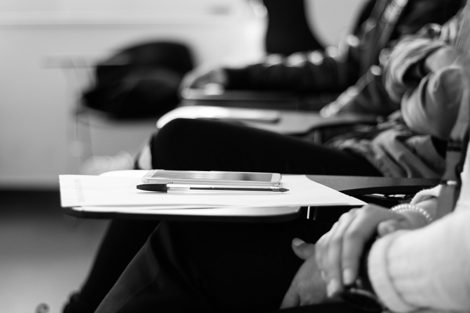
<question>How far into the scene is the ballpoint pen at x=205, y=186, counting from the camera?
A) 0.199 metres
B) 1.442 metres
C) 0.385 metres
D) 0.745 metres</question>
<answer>D</answer>
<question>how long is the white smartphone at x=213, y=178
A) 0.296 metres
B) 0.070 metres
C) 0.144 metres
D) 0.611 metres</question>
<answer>C</answer>
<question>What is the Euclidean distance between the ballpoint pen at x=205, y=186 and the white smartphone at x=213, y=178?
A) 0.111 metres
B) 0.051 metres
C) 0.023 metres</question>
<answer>C</answer>
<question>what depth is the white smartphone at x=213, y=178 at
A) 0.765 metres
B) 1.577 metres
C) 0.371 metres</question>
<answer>A</answer>
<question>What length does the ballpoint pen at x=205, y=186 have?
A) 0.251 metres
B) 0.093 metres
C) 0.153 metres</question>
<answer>C</answer>
